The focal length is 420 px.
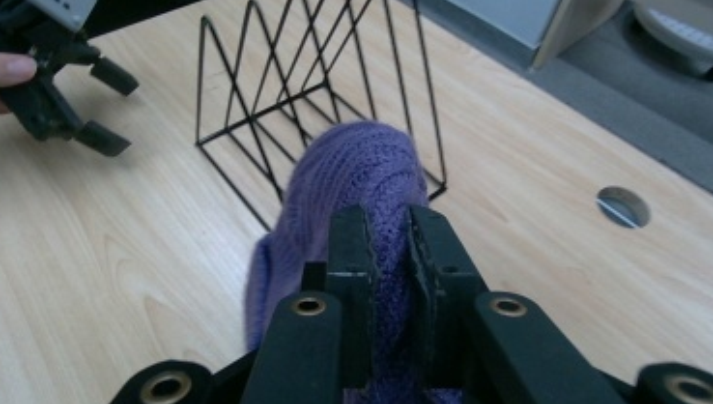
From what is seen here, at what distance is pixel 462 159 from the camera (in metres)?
0.42

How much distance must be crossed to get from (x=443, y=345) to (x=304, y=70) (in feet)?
1.50

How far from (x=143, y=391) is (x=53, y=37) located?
369 millimetres

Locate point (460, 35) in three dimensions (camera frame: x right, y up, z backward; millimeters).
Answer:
(391, 622, -1590)

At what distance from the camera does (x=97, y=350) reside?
29.3cm

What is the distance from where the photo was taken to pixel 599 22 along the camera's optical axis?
1.65 metres

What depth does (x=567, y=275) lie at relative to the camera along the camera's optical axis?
35.3cm

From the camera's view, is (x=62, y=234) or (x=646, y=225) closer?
(x=62, y=234)

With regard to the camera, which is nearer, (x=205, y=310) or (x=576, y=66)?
(x=205, y=310)

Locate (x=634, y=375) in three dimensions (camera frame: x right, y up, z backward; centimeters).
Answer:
(20.4, -12.8, -30.6)

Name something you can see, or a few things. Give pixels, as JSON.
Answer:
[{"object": "purple knitted beanie", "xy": [346, 188]}]

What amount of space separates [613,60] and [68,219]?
5.775 feet

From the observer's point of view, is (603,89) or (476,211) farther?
(603,89)

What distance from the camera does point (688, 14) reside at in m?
1.12

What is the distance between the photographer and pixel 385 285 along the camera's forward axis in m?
0.09

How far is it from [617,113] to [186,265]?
1479 mm

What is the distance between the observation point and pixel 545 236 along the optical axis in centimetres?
37.5

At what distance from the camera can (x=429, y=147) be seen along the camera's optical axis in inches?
16.94
